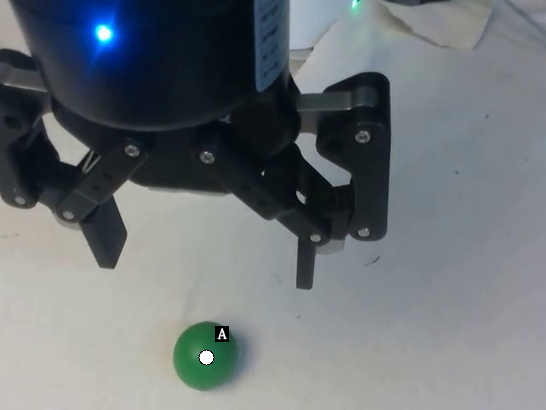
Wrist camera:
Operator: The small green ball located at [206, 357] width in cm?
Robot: 4 centimeters
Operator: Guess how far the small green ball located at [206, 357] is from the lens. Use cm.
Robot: 33 centimeters
